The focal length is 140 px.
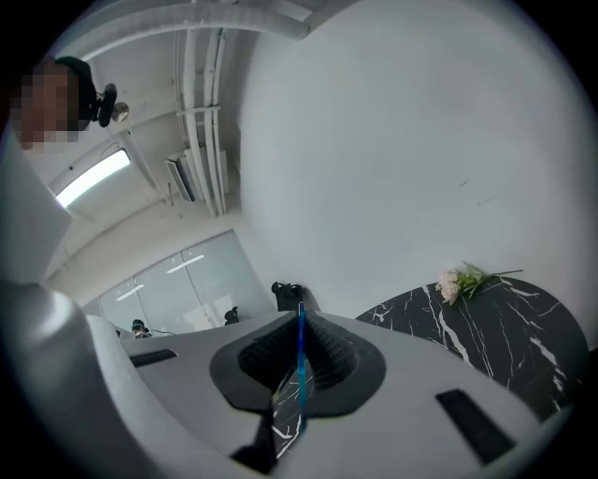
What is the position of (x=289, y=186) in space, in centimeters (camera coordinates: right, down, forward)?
(-9.1, -44.0, 110.4)

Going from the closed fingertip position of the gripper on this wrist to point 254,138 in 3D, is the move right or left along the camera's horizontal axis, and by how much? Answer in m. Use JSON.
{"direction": "left", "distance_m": 0.470}

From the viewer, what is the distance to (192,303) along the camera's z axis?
85.04 inches

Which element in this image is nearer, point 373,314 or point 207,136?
point 373,314

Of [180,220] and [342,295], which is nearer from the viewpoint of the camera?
[342,295]

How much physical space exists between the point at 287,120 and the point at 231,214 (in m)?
2.631

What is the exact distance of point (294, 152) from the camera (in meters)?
0.875

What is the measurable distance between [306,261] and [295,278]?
20.33 inches

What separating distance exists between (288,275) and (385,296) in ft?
4.776

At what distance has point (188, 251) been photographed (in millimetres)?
2448

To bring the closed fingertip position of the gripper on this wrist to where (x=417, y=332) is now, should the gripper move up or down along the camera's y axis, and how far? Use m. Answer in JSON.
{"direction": "down", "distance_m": 0.251}

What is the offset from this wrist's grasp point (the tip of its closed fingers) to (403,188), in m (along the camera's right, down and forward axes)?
(0.406, -0.256, 0.354)

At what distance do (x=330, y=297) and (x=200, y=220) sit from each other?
3.042 m

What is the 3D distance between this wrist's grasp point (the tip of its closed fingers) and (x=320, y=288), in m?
1.319

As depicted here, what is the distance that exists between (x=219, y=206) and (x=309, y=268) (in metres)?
2.374

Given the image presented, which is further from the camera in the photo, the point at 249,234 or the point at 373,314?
the point at 249,234

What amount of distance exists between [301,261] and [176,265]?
2.653m

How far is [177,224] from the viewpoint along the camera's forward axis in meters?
2.528

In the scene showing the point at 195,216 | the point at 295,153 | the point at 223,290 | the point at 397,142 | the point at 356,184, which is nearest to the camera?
the point at 397,142

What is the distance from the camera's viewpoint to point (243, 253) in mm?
2769

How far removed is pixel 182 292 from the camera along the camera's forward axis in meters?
2.169

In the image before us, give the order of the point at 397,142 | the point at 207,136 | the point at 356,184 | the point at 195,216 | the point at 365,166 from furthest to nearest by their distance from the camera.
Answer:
the point at 195,216 > the point at 207,136 > the point at 356,184 > the point at 365,166 > the point at 397,142

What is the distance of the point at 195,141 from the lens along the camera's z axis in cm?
130.3

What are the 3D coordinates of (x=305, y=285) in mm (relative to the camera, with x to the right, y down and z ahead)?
(56, 534, 1632)

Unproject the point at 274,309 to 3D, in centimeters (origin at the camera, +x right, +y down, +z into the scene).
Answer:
(-51.1, 133.9, 258.8)

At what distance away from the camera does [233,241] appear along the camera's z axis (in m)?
2.785

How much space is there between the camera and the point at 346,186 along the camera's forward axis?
0.679 m
